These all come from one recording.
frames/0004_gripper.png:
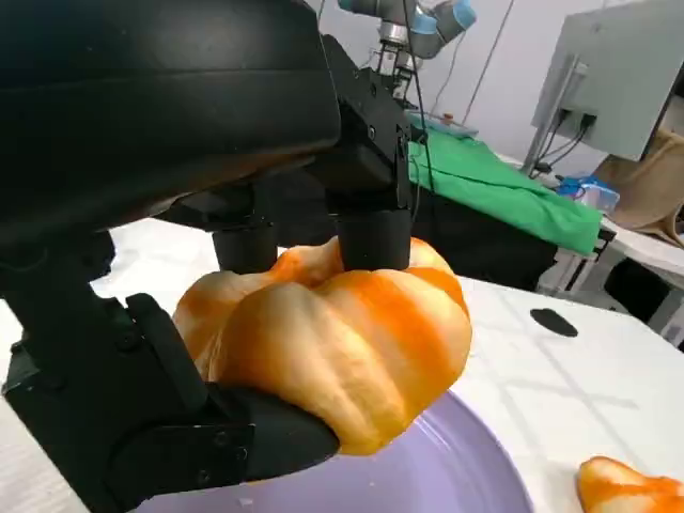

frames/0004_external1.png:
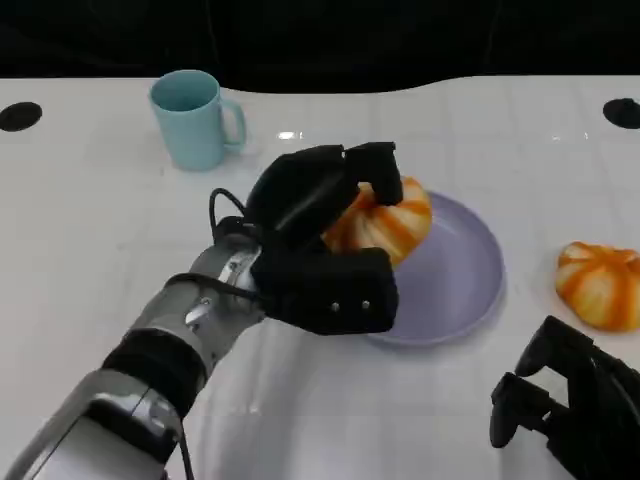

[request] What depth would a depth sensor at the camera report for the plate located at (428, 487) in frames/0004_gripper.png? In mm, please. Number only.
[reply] 235
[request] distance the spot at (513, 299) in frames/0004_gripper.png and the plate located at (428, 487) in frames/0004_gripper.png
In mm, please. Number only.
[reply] 362
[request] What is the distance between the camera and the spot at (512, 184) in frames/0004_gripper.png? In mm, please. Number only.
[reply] 772
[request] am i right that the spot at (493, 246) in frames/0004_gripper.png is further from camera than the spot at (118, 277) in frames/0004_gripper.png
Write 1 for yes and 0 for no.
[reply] 1
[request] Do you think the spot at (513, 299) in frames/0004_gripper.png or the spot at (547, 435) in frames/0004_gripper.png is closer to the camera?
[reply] spot at (547, 435) in frames/0004_gripper.png
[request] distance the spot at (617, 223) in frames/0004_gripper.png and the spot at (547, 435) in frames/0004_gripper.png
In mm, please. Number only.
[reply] 884
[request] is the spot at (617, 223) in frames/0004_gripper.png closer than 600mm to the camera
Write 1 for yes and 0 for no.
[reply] 0
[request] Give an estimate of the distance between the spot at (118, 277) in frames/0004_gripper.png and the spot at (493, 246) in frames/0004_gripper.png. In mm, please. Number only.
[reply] 595
